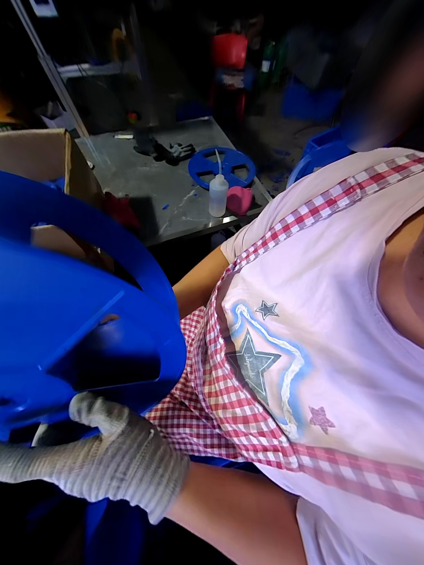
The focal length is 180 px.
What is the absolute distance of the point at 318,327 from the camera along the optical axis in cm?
16.5

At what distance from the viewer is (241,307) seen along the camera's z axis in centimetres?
22.4

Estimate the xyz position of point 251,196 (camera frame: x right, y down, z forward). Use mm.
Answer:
(167, -364, 765)

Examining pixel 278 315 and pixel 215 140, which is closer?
pixel 278 315

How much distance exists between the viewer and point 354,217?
16.6 cm

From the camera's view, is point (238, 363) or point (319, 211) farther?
point (238, 363)

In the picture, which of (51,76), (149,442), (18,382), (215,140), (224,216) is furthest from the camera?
(51,76)

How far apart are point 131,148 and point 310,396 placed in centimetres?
126.6

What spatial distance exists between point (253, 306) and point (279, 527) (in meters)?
0.232

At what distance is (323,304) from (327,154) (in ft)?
2.911

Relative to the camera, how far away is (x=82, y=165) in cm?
63.3

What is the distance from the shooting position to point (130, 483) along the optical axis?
0.552ft

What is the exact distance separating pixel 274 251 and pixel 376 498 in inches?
8.24

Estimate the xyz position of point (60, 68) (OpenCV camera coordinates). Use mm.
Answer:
(-939, -1328, 1122)

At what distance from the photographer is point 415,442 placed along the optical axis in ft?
0.377

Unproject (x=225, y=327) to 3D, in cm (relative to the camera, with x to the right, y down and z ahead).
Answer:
(1.9, 6.1, 24.9)

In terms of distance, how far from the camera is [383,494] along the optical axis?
0.394 feet

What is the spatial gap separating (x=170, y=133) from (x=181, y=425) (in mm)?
1385

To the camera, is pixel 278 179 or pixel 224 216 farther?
pixel 278 179

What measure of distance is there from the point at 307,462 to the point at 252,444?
0.210 ft

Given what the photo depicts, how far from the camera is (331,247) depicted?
0.169 metres

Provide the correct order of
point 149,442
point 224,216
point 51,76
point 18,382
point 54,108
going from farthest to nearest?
point 54,108, point 51,76, point 224,216, point 149,442, point 18,382

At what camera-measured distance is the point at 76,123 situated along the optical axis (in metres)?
1.499
